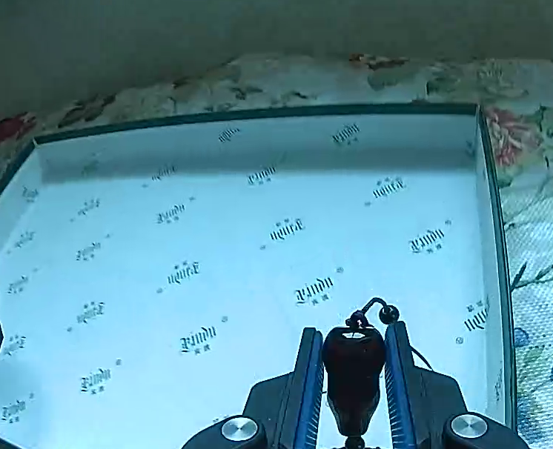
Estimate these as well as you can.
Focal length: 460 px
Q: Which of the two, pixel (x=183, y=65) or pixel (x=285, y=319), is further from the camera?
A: Pixel (x=183, y=65)
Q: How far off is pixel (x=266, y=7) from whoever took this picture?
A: 42.8 centimetres
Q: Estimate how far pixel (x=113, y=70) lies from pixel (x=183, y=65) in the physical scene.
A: 9.3 centimetres
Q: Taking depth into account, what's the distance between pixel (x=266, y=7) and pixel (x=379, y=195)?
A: 28.6 centimetres
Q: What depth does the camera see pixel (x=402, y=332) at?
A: 10.8 centimetres
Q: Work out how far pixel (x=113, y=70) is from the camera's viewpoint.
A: 50.6 centimetres
